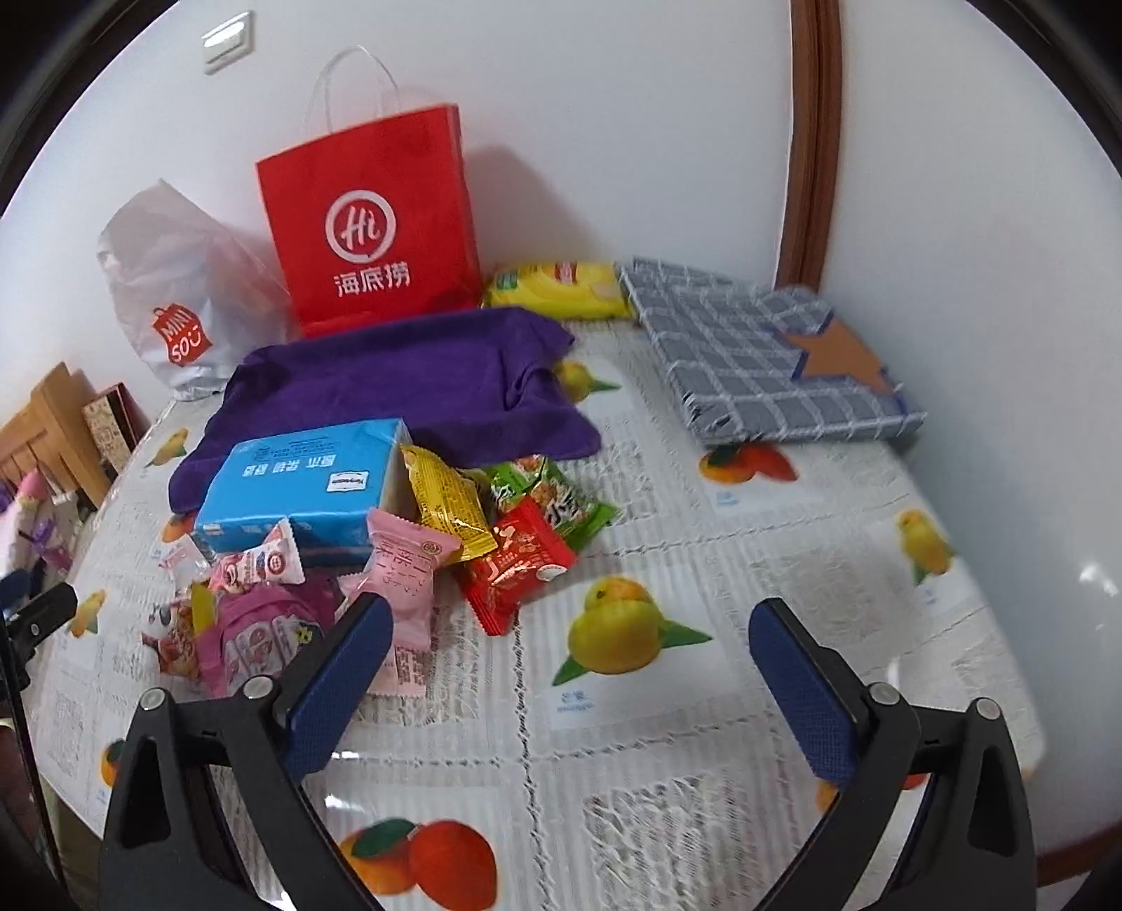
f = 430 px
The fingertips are 0.100 metres off the tabletop.
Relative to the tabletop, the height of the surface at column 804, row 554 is 0.000 metres.
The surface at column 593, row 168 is 0.174 metres above the tabletop.
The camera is 0.217 metres above the tabletop.
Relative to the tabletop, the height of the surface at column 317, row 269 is 0.113 metres.
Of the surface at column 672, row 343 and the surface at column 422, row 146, the surface at column 672, row 343 is lower.
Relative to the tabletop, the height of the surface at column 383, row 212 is 0.161 metres.
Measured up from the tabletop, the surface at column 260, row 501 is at 0.054 metres.
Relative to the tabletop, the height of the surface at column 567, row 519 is 0.015 metres.
